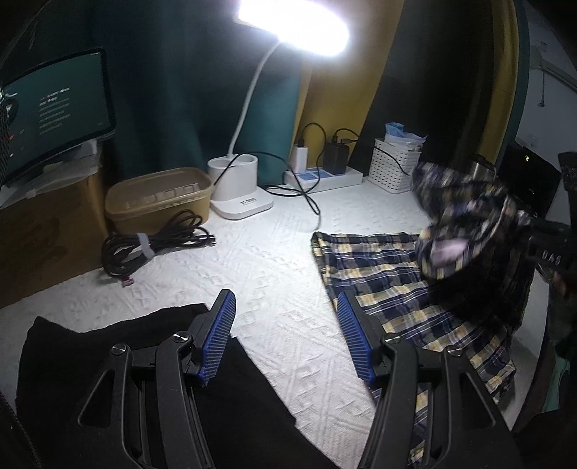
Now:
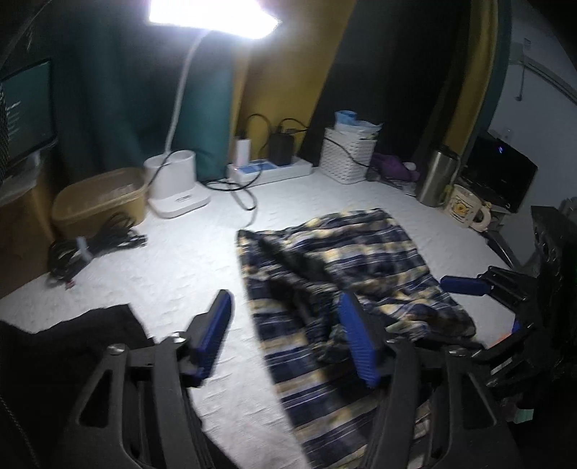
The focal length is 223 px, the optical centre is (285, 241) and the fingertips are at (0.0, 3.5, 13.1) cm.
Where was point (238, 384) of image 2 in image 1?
[328, 379]
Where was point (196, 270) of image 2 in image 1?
[274, 271]
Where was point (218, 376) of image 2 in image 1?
[309, 372]
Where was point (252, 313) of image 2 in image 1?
[336, 311]
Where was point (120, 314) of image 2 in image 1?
[194, 314]
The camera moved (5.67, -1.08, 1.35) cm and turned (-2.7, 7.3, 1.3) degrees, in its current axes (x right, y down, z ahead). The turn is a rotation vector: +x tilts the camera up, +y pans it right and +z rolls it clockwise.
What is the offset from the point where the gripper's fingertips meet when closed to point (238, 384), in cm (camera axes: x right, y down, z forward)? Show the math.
Match in image 1: (328, 379)
Lens distortion: too large to triangulate
Estimated depth ≈ 15.4 cm
Right of the camera ≈ -3.9 cm
Down from the camera ≈ 11.8 cm
Offset = (right, down, depth) − fingertips = (-3.9, 11.8, 15.4) − (0.0, 3.5, 13.1) = (-3.9, 8.3, 2.3) cm
Between the fingers? no
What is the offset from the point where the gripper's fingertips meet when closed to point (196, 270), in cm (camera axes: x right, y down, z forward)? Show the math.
Match in image 1: (274, 271)
Lens distortion: too large to triangulate
Estimated depth ≈ 23.7 cm
Right of the camera ≈ -10.1 cm
Down from the camera ≈ 3.3 cm
Offset = (right, down, depth) − fingertips = (-10.1, 3.3, 23.7) − (0.0, 3.5, 13.1) = (-10.1, -0.2, 10.6) cm
Between the fingers? no
